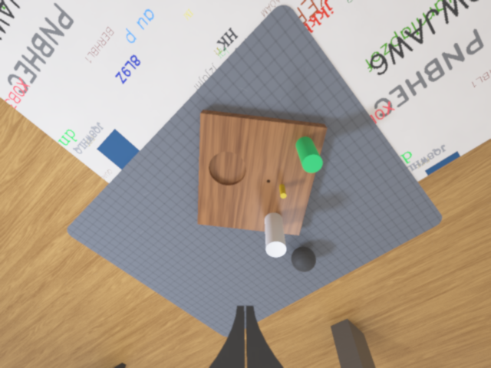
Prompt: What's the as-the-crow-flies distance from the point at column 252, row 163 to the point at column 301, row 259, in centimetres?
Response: 17.4

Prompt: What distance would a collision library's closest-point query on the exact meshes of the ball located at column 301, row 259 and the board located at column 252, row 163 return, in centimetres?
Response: 2.7

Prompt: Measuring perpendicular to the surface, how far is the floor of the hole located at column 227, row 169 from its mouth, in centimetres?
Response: 0.7

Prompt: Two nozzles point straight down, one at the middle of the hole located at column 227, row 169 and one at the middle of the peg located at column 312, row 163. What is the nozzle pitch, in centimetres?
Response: 10.7

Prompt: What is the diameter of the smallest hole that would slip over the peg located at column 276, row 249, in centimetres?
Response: 2.6

